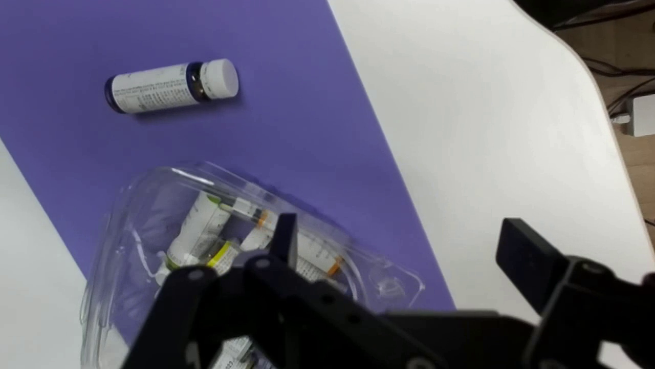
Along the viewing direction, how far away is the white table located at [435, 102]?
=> 21.7cm
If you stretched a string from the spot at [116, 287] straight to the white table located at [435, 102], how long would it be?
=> 22.2cm
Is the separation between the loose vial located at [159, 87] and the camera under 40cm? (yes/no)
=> yes
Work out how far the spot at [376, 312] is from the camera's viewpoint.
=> 19.5cm
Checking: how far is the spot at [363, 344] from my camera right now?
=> 7.5cm
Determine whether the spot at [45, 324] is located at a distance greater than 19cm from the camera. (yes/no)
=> yes
